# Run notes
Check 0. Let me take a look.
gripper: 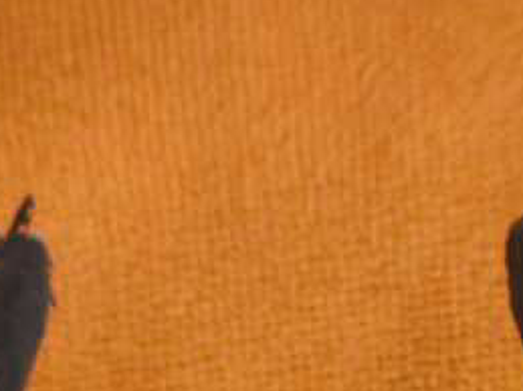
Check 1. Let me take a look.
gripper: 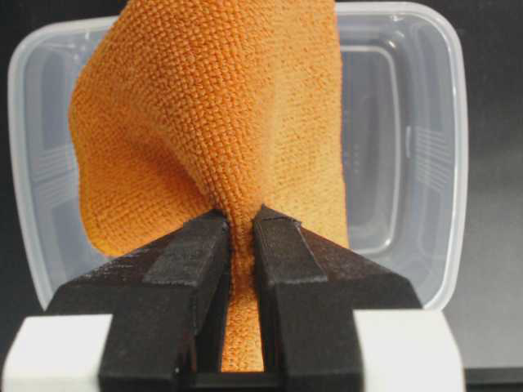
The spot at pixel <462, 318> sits 32.2 centimetres from the camera.
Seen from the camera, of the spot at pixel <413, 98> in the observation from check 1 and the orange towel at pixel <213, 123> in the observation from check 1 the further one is the spot at pixel <413, 98> in the observation from check 1.
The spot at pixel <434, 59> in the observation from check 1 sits 24.1 centimetres from the camera.
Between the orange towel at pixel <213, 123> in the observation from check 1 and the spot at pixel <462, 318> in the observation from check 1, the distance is 24.4 centimetres.
